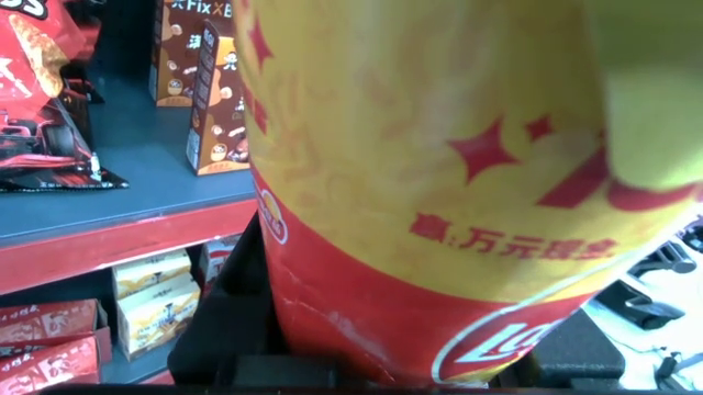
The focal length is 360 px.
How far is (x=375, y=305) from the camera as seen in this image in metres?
0.058

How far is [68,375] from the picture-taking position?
485mm

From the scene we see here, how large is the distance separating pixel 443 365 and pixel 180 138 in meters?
0.460

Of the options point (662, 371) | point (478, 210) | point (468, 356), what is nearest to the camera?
point (478, 210)

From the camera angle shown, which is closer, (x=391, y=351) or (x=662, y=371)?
(x=391, y=351)

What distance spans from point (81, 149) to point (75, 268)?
107 mm

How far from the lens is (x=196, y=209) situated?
1.280 feet

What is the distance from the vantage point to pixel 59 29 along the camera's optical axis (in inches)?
12.03

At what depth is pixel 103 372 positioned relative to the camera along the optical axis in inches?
22.81

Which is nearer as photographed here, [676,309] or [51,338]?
[51,338]

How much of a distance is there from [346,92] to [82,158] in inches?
14.57

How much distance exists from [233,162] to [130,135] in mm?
123

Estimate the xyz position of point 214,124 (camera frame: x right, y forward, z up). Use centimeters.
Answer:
(-14.2, 38.7, 7.7)

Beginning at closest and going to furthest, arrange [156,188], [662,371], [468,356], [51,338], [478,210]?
[478,210] < [468,356] < [156,188] < [51,338] < [662,371]

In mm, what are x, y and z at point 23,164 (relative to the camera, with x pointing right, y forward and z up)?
(-267, 298, 27)

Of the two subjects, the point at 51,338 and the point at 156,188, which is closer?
the point at 156,188

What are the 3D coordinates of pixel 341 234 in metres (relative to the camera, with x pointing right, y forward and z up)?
(-0.001, 0.053, -0.006)

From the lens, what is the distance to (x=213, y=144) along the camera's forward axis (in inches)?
15.90

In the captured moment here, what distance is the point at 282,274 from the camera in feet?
0.222

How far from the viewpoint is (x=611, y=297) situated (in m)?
1.917

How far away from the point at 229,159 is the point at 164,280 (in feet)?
0.952

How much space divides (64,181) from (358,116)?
377 millimetres

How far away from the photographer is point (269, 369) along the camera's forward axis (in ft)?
0.224
